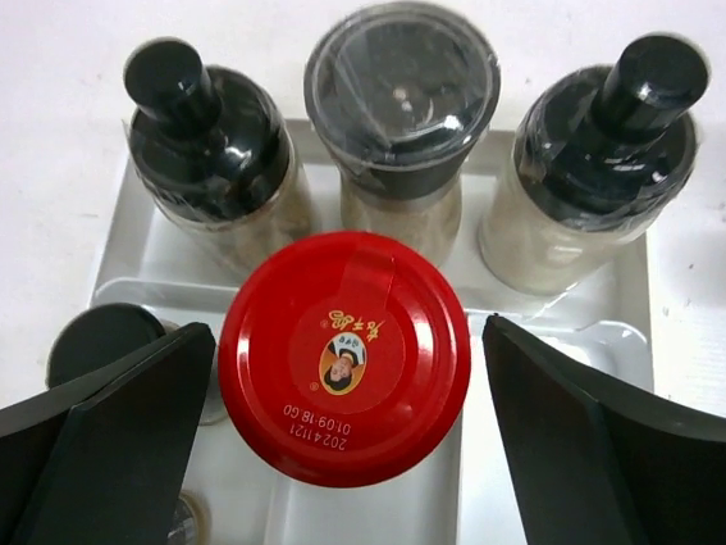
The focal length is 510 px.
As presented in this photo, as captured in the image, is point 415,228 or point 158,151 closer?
point 158,151

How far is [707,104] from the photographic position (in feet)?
0.970

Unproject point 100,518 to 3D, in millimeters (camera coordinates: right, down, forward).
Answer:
(-46, 43, 88)

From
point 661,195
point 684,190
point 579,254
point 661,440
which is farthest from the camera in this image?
point 684,190

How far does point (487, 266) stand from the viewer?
27.4 centimetres

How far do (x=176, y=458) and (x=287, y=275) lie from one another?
53 mm

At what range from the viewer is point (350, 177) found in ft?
0.593

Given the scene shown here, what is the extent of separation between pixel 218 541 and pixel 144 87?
20.7cm

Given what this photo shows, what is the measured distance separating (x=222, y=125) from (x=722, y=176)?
276 millimetres

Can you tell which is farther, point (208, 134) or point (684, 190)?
point (684, 190)

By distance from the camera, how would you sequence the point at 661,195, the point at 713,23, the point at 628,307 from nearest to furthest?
the point at 661,195, the point at 628,307, the point at 713,23

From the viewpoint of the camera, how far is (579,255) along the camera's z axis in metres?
0.211

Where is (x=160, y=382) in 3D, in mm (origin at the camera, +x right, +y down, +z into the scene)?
(-46, 25, 114)

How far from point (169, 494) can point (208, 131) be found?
11.5 centimetres

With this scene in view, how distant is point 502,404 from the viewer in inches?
5.21

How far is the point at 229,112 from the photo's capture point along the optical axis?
0.587 ft

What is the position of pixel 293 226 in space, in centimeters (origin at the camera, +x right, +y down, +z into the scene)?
(-3.3, -2.2, 23.9)

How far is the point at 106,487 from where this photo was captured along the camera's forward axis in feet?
0.295

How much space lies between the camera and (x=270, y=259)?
139 mm

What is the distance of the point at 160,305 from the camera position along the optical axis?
0.906 ft

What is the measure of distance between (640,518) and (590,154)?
0.129 m
